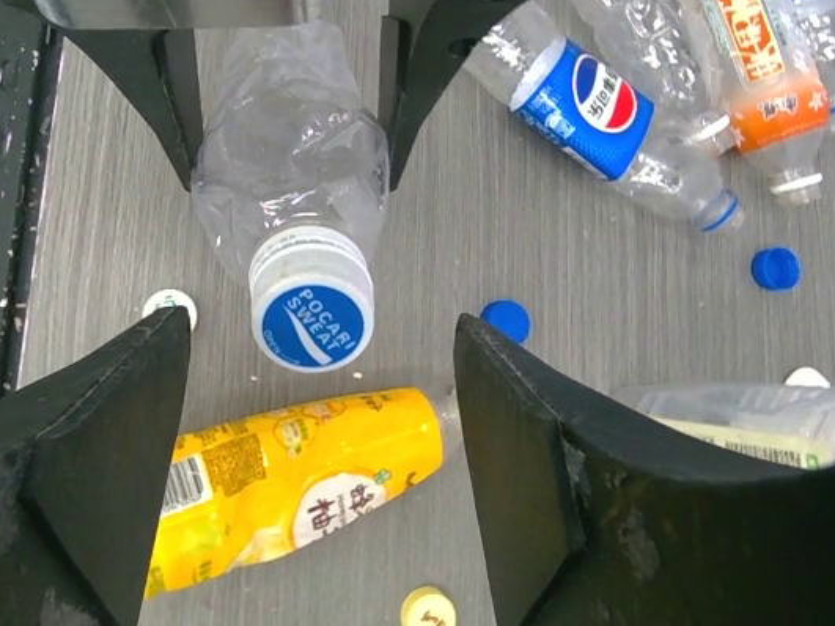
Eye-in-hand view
- Which way, right or left in the camera's view, would the white cap seen at column 310, row 283 move if kicked on the side turned toward the plain blue cap seen at column 774, row 268?
- Left
- If some code reports x(the white cap seen at column 310, row 283) > x(the plain blue cap seen at column 774, row 268) for this photo, which way across the image, right or left, does its x-axis run?
- Left
- With two side-by-side cameras at this spot, which would have the smaller pixel offset between views: the plain blue cap seen at column 774, row 268 or the white cap seen at column 310, row 283?
- The plain blue cap
